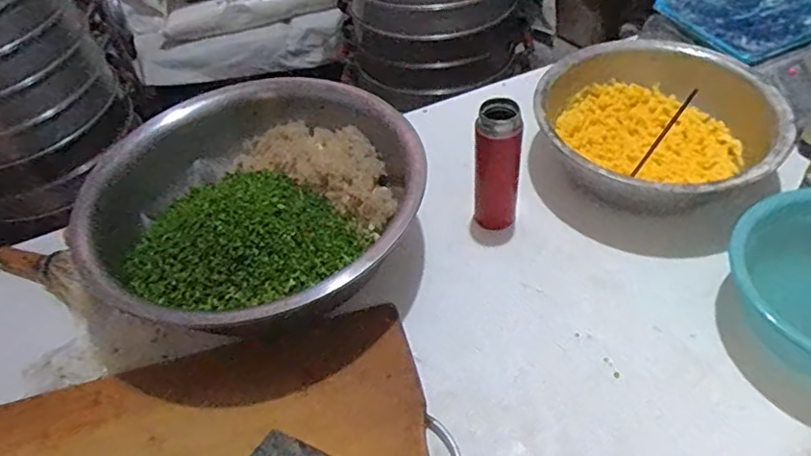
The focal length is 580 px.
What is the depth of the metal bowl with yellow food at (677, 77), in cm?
90.0
